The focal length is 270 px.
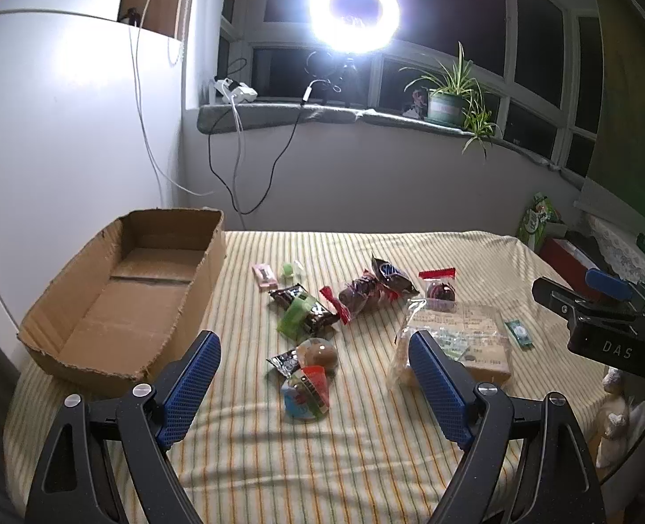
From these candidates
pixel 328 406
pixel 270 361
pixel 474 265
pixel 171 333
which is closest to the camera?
pixel 171 333

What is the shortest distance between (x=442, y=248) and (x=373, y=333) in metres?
0.241

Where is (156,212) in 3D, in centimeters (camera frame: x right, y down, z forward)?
(-23.5, -7.1, 33.0)

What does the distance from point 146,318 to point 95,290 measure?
97 mm

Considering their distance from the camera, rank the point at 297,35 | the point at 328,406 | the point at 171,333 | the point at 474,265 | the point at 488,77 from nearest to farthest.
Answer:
the point at 171,333 < the point at 328,406 < the point at 474,265 < the point at 297,35 < the point at 488,77

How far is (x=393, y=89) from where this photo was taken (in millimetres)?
1217

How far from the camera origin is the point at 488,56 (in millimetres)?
1085

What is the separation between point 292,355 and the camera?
0.231m

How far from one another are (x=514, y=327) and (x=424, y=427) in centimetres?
19.3

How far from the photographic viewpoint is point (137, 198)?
1.455 ft

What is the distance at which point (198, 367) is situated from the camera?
3.35 inches

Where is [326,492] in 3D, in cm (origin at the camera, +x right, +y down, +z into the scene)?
(0.4, 15.6, 13.6)

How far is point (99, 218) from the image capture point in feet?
1.063

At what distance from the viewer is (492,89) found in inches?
46.68

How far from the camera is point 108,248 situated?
28.5cm

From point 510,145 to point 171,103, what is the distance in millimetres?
1017

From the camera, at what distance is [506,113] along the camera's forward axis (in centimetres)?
126.0

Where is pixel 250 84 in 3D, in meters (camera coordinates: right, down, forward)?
(-0.370, -0.929, 1.172)

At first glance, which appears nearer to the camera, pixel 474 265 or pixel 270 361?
pixel 270 361

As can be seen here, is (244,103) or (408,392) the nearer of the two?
(408,392)

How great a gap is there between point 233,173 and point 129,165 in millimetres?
318

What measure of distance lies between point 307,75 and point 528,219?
126.6cm

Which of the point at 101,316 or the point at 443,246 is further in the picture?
the point at 443,246
